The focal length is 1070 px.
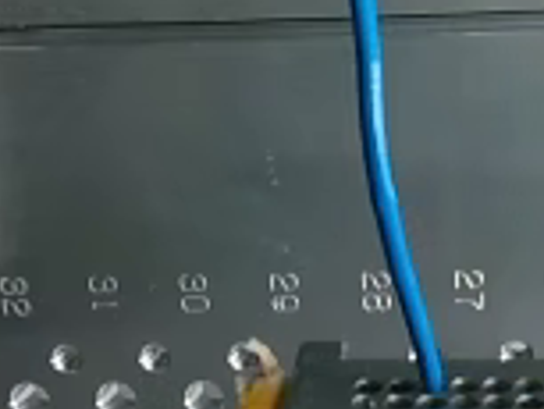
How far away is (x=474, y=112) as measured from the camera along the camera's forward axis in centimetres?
21.4

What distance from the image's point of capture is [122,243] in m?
0.239

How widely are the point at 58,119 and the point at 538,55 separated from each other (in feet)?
0.330

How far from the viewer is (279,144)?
0.739ft

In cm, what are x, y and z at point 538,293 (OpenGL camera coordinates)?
(5.6, -1.9, -21.9)

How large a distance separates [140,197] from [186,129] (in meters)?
0.018

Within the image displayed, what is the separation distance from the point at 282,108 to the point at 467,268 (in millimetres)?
51

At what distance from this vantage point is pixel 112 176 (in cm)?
23.6

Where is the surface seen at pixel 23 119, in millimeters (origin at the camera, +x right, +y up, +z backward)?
(-51, 18, -237)

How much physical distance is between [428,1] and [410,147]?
29 mm

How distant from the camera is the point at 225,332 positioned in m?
0.238

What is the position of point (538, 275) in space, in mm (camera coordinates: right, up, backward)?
(55, -15, -218)

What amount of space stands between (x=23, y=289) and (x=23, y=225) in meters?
0.015

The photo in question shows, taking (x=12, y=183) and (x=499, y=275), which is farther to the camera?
(x=12, y=183)

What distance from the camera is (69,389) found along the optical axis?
25.1 centimetres

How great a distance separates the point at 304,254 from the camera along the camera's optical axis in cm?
23.0

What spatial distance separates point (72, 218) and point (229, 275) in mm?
35

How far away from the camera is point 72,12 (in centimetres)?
22.9

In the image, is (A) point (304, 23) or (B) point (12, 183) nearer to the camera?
(A) point (304, 23)

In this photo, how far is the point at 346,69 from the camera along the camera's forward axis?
21.8cm
